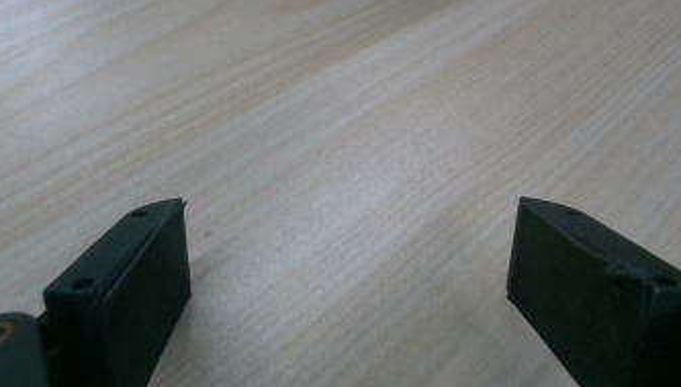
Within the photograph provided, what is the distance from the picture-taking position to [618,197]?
13.9cm

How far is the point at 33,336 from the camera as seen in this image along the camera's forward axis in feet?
0.19

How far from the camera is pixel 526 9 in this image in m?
0.18

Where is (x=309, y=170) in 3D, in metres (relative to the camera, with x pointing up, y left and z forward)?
(0.006, 0.009, 0.127)

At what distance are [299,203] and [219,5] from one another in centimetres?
8.4

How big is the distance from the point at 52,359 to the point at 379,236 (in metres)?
0.08

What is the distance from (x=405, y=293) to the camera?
0.373 ft

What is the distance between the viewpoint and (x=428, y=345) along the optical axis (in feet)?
0.35

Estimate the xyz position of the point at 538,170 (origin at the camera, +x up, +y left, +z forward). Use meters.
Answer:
(0.007, -0.061, 0.140)

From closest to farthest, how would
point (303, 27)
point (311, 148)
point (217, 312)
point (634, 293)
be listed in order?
point (634, 293)
point (217, 312)
point (311, 148)
point (303, 27)

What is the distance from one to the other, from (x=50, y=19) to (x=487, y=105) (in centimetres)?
14.8

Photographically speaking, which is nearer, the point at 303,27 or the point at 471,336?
the point at 471,336

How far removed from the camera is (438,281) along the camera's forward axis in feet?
0.38

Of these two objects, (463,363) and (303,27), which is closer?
(463,363)

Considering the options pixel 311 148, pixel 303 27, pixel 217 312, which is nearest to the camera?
pixel 217 312

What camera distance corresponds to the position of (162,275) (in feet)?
0.26

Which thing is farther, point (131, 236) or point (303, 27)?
point (303, 27)

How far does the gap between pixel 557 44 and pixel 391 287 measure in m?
0.12

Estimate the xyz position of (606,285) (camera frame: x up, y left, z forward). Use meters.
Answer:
(-0.014, -0.041, 0.071)

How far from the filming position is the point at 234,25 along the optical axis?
152 millimetres

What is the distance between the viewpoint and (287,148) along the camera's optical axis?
0.13 metres

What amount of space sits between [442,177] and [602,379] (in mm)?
70

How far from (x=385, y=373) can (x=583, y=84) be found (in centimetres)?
12.5
